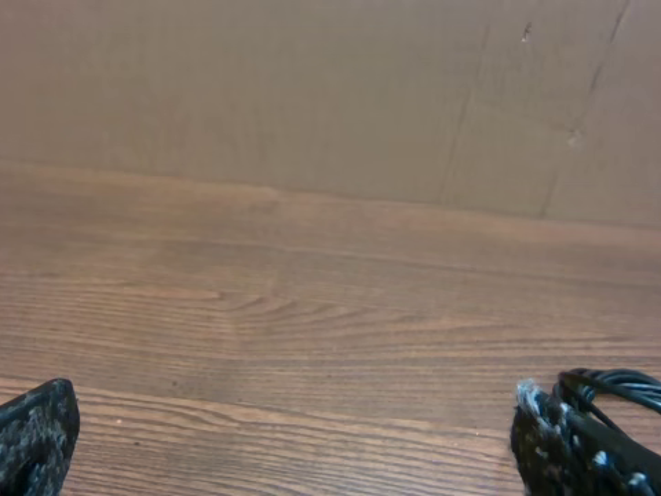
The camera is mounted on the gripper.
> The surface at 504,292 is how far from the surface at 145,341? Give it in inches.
They're about 13.3 in apart.
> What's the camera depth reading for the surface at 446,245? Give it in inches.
About 20.8 in from the camera.
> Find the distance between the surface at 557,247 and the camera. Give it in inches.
That's 22.0 in.
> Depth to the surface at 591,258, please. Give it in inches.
The depth is 21.4 in.
